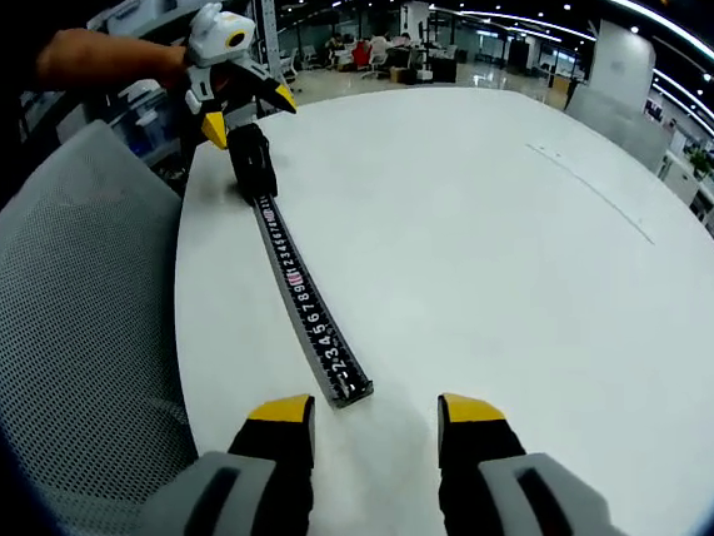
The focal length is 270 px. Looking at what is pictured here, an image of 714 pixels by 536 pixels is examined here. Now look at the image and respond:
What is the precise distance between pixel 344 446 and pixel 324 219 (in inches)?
8.08

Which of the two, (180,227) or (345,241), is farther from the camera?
(180,227)

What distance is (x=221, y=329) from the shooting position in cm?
19.0

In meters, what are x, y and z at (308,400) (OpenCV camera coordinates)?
(-0.021, 0.053, 0.097)

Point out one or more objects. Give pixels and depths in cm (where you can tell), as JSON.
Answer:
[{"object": "extended blade", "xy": [301, 308], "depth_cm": 18.5}, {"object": "mesh chair", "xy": [75, 341]}]

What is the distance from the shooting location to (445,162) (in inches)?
13.14

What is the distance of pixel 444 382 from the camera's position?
0.153m

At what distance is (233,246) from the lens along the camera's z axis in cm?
25.2

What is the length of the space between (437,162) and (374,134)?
137 mm

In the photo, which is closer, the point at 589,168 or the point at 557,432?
the point at 557,432

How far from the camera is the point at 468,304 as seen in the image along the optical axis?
18.9cm

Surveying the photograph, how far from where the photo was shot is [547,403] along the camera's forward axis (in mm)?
129

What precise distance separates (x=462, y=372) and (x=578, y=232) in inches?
9.43

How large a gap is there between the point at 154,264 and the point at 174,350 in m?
0.112

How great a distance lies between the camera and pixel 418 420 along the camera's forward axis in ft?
0.458

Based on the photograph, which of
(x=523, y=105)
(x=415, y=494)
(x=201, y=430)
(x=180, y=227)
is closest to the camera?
(x=415, y=494)

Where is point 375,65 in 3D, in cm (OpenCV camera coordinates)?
(26.8, -386.7, 396.9)

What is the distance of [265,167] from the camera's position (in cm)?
27.2
